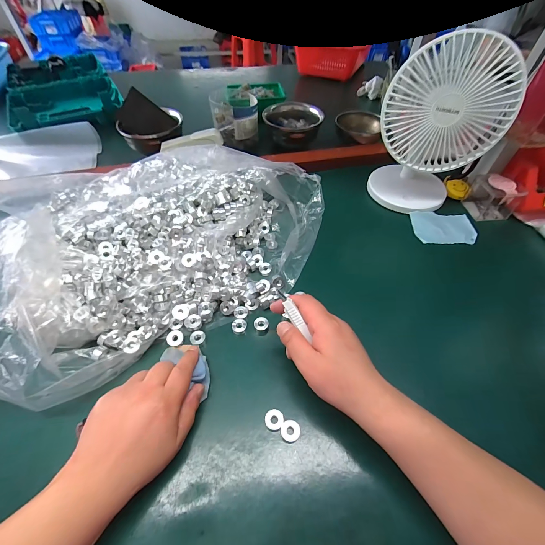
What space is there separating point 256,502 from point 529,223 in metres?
0.576

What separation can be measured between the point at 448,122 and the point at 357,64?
685mm

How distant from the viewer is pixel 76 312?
1.026 feet

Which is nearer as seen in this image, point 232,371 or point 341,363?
point 341,363

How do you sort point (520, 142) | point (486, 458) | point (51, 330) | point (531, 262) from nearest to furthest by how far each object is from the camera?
point (486, 458) → point (51, 330) → point (520, 142) → point (531, 262)

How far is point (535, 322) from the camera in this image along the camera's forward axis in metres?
0.412

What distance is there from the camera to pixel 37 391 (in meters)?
0.255

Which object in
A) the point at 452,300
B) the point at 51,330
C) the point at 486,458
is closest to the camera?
the point at 486,458

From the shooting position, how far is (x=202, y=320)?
346 millimetres

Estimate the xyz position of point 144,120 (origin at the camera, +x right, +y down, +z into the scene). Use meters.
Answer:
(-0.257, -0.304, 0.565)

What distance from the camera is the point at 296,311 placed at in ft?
0.915

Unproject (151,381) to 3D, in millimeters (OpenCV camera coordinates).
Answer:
(-111, 100, 259)

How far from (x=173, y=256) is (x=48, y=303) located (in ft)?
0.484

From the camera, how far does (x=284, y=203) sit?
482 mm

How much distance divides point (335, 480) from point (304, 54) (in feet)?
3.369

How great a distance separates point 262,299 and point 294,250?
103 millimetres

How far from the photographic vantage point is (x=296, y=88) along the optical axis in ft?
3.049

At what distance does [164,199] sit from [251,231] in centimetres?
13.8

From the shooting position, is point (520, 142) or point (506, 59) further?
point (520, 142)

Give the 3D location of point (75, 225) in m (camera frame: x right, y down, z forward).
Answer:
(-0.293, -0.070, 0.419)

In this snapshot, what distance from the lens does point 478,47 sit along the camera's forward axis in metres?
0.337

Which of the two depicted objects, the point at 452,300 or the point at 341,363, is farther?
the point at 452,300

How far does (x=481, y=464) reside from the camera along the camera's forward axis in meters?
0.219
